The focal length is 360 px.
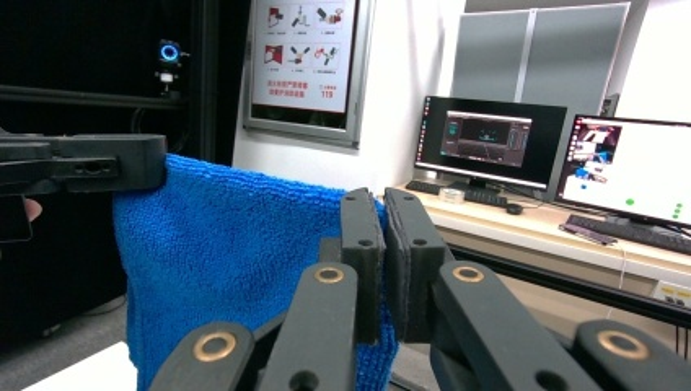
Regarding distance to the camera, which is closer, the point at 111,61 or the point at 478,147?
the point at 111,61

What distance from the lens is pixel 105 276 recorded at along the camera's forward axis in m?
1.603

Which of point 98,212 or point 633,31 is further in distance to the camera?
point 633,31

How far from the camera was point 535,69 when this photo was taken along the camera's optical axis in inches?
65.62

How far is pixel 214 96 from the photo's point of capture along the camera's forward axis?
4.814ft

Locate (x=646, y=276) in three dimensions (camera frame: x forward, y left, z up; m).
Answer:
(1.040, -0.892, -0.240)

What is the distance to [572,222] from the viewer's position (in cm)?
126.9

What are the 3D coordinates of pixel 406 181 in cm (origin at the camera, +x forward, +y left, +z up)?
(177.0, -30.8, 6.7)

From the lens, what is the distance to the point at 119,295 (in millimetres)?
1683

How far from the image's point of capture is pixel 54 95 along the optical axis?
1.102 metres

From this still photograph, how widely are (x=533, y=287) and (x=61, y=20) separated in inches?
71.64

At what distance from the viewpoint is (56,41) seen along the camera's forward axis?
113.6 centimetres

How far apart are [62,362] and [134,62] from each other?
3.982 ft

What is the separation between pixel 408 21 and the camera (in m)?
1.540

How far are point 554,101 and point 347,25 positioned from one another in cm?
103.0

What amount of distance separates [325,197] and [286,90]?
1572 millimetres

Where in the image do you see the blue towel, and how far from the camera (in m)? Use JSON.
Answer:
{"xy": [237, 261], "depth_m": 0.161}
